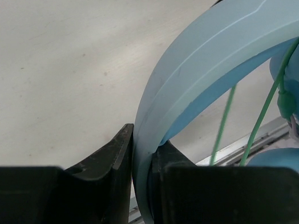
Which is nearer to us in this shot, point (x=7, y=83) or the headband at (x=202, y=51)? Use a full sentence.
Of point (x=7, y=83) and the headband at (x=202, y=51), the one in front from the camera's view is the headband at (x=202, y=51).
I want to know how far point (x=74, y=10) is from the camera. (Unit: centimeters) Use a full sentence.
From the viewpoint of this photo, point (x=74, y=10) is 35.0cm away.
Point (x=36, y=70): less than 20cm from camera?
no
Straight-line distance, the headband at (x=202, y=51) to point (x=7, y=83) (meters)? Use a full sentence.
From the headband at (x=202, y=51) to point (x=7, y=83) it is 0.346m.
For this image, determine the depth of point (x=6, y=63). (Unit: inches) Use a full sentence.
The distance from the camera to point (x=6, y=63) is 13.4in.
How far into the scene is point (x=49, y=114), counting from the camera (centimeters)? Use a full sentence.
In this image, the depth of point (x=49, y=114) is roughly 35.2cm.
